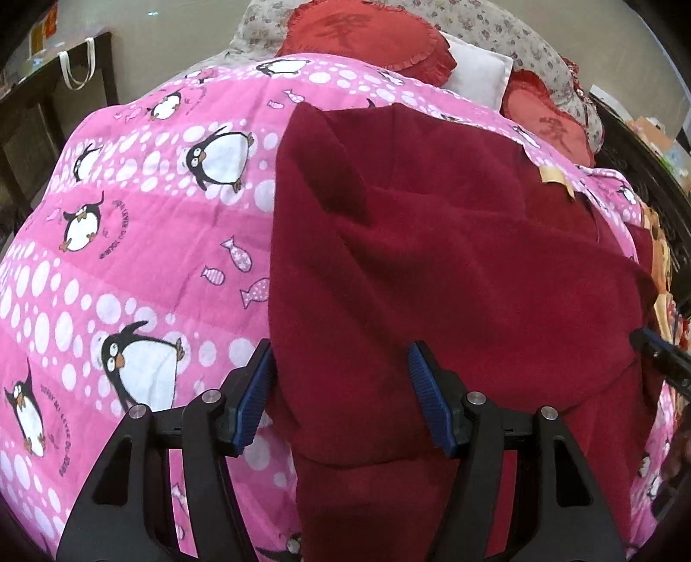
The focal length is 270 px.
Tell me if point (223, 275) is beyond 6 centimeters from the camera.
Yes.

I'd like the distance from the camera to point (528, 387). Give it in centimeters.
10.9

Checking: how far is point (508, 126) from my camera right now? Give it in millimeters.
236

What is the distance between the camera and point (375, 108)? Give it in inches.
5.4

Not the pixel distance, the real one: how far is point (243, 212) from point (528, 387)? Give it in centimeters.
18.9

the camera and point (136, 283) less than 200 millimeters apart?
Yes.

